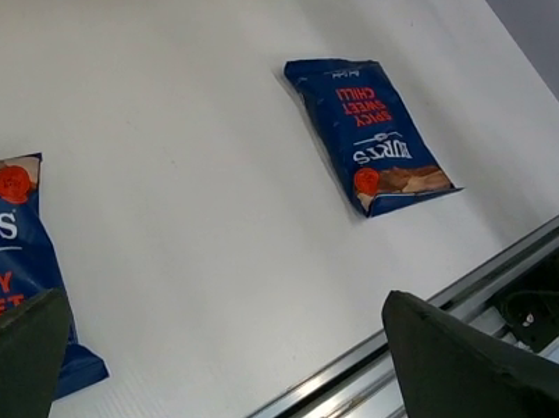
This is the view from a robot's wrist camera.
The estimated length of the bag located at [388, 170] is 18cm.
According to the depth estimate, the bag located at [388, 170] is 53cm from the camera.
